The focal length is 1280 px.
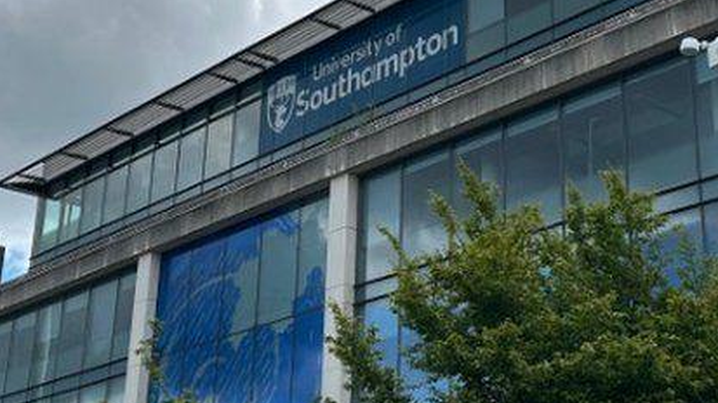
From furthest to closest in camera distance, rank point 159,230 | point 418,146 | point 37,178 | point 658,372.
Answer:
point 37,178, point 159,230, point 418,146, point 658,372

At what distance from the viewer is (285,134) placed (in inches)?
1203

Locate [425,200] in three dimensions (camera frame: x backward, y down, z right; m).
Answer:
(-24.86, -0.01, 1.29)

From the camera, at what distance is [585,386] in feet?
42.3

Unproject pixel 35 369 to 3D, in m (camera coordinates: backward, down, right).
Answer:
(-34.53, 4.46, -8.54)

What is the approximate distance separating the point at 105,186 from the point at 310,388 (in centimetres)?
1316

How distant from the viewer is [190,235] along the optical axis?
30058 millimetres

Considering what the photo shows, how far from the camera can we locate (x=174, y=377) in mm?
29368

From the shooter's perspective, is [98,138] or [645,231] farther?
[98,138]

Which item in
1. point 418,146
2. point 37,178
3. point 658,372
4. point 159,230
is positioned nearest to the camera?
point 658,372

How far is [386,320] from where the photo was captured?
24518mm

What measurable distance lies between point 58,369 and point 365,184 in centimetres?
1156

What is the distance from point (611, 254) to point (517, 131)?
962cm

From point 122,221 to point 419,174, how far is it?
12.2m

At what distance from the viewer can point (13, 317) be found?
36.5 m

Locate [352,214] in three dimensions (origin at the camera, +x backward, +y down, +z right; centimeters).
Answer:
(-2625, 27, -13)

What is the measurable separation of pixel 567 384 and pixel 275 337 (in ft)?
47.2

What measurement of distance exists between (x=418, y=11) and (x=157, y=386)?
33.7 feet

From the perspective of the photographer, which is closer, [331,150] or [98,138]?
[331,150]

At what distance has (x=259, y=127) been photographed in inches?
1243

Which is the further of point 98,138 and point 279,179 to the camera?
point 98,138

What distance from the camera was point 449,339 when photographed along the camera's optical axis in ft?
44.5

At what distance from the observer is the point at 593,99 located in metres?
22.4
